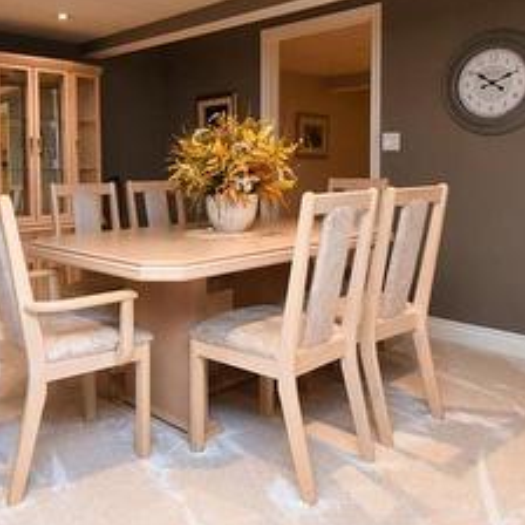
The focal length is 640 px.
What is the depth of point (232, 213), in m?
2.896
